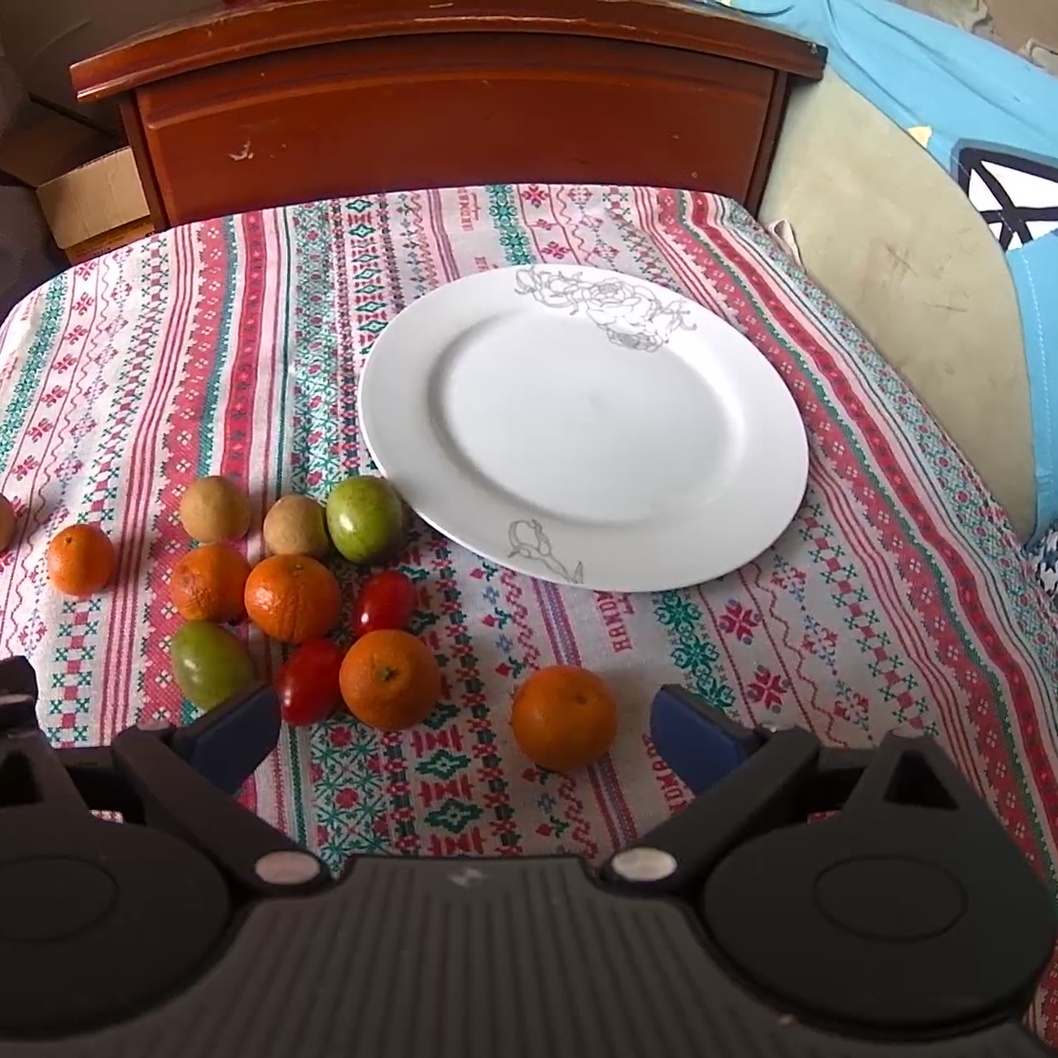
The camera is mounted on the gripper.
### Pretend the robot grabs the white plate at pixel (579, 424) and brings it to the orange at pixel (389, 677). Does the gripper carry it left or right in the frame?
Left.

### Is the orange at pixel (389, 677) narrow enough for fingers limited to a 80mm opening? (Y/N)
Y.

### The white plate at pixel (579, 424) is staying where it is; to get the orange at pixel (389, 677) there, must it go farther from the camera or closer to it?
Farther.

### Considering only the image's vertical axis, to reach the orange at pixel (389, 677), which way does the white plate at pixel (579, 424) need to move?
Down.

